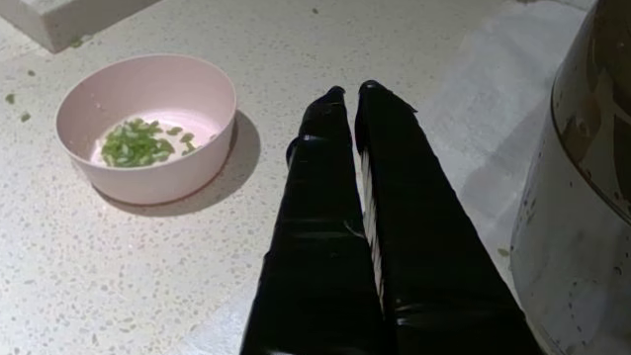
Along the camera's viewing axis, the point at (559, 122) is 23.9 cm out.
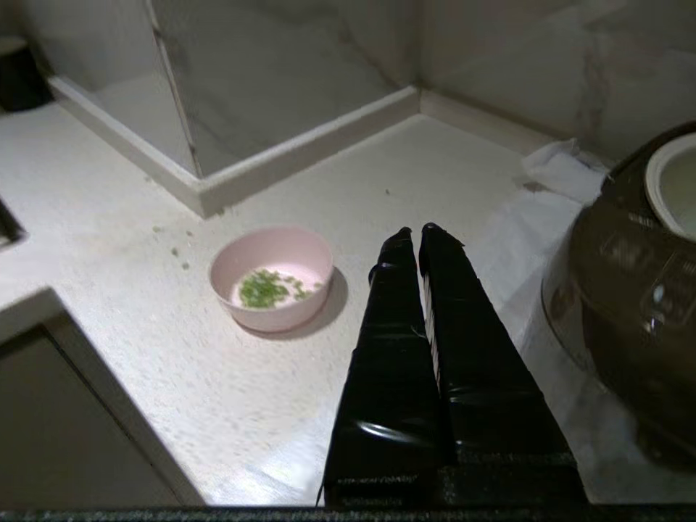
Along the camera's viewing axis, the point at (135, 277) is 51.7 cm out.
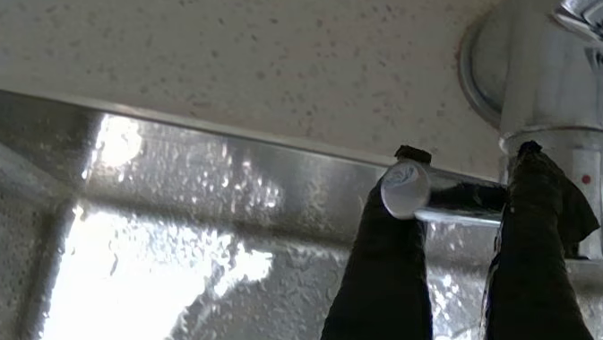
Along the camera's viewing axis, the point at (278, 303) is 40.6 cm out.
